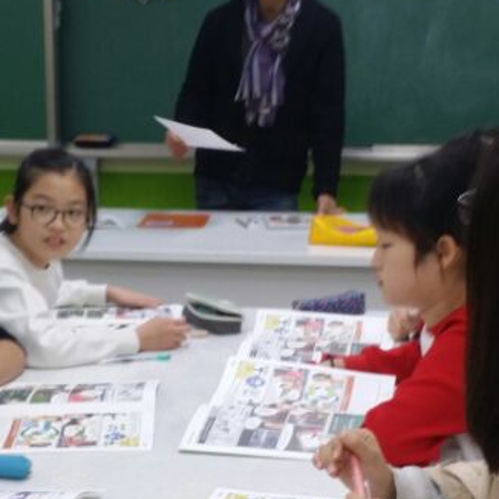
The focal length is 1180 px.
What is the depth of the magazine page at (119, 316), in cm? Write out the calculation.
Edges: (58, 319), (182, 315)
Physical size ≈ 25.9 cm
Size in the image = √((182 − 58)² + (319 − 315)²) = 124 px
Distance from the camera = focal length × physical size ÷ size in the image = 1180 × 25.9 ÷ 124 = 246.5 cm
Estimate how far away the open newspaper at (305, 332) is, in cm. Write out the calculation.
Edges: (243, 333), (391, 344)
Physical size ≈ 28.5 cm
Size in the image = √((391 − 243)² + (344 − 333)²) = 148 px
Distance from the camera = focal length × physical size ÷ size in the image = 1180 × 28.5 ÷ 148 = 227.2 cm
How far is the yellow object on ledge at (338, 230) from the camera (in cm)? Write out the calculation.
Edges: (309, 229), (375, 232)
Physical size ≈ 18.8 cm
Size in the image = √((375 − 309)² + (232 − 229)²) = 66 px
Distance from the camera = focal length × physical size ÷ size in the image = 1180 × 18.8 ÷ 66 = 336.1 cm
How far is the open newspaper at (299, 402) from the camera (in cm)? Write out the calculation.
Edges: (179, 448), (393, 383)
Physical size ≈ 34.0 cm
Size in the image = √((393 − 179)² + (448 − 383)²) = 224 px
Distance from the camera = focal length × physical size ÷ size in the image = 1180 × 34.0 ÷ 224 = 179.1 cm
